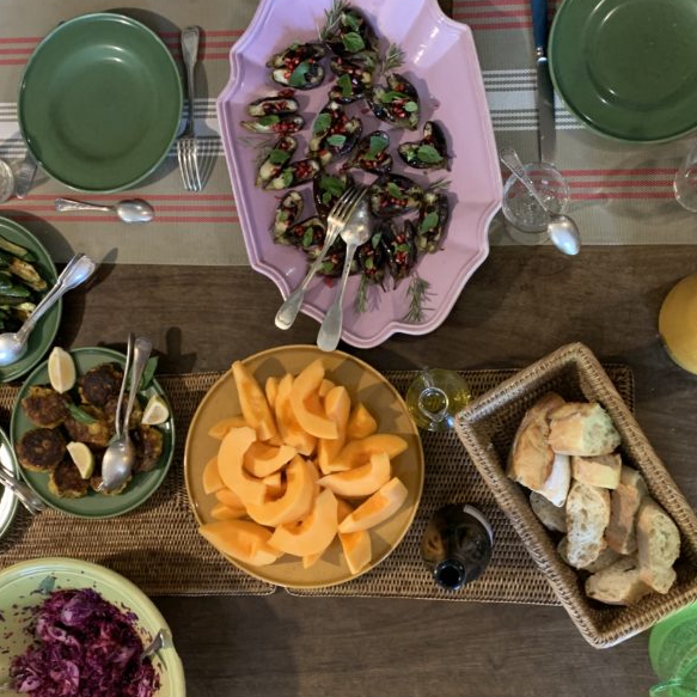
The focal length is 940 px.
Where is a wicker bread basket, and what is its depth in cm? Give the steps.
Pixel: (636, 451)
Opposite edges: (508, 380), (666, 615)
Size in the image = √((666 − 508)² + (615 − 380)²) = 283 px
Actual size ≈ 32.4 cm
Depth = focal length × actual size ÷ size in the image = 940 × 32.4 ÷ 283 = 107.6 cm
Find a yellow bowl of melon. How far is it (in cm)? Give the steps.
Pixel: (304, 465)
Opposite edges: (243, 360), (361, 574)
Size in the image = √((361 − 243)² + (574 − 360)²) = 244 px
Actual size ≈ 29.0 cm
Depth = focal length × actual size ÷ size in the image = 940 × 29.0 ÷ 244 = 111.7 cm
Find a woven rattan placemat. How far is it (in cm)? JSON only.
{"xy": [203, 570], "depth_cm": 125.0}
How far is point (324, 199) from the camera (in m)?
1.179
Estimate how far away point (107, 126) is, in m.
1.239
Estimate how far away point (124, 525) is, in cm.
126.1
